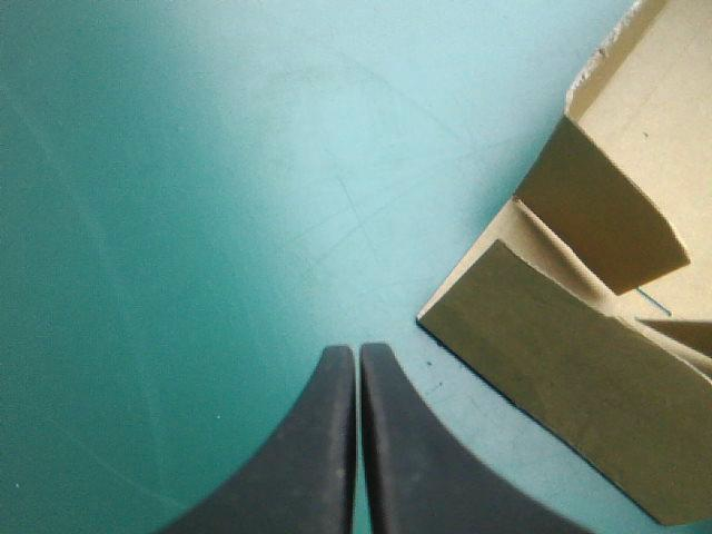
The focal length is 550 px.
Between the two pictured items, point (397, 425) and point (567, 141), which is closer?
point (397, 425)

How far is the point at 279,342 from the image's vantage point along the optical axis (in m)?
0.34

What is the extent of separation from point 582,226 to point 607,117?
106 mm

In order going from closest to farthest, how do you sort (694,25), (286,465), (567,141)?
(286,465) < (567,141) < (694,25)

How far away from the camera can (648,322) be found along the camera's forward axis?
341 millimetres

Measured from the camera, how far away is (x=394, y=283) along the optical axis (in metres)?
0.35

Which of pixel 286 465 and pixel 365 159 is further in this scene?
pixel 365 159

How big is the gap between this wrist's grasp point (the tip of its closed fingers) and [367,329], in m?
0.22

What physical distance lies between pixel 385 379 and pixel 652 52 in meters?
0.40

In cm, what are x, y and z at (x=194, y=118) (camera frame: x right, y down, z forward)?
(-10.9, -8.4, 38.3)

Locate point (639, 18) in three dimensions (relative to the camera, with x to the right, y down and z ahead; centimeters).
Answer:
(20.5, -15.8, 39.7)

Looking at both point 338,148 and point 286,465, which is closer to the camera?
point 286,465

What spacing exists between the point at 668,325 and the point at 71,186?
0.39 meters

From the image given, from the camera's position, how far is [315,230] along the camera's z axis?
1.184 feet

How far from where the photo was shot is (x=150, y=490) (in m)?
0.32

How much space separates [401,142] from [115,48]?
0.710ft

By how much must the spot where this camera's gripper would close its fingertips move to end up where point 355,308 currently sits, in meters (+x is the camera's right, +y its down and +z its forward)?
(0.001, 0.012, 0.226)

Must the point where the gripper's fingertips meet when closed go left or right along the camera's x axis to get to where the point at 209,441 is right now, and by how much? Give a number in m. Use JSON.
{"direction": "left", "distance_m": 0.084}

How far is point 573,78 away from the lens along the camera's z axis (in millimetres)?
393

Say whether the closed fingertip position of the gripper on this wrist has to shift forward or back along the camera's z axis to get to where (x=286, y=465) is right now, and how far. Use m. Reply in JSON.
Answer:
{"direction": "back", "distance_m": 0.046}

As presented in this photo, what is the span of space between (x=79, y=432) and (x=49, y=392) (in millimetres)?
31

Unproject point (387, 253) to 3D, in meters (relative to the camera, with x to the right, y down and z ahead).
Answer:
(0.023, 0.009, 0.357)

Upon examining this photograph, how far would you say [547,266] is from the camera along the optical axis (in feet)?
1.16

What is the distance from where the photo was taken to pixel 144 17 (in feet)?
1.33

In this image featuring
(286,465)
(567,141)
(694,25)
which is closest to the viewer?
(286,465)

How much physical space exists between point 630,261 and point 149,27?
35.9 centimetres

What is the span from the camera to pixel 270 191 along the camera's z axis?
368 millimetres
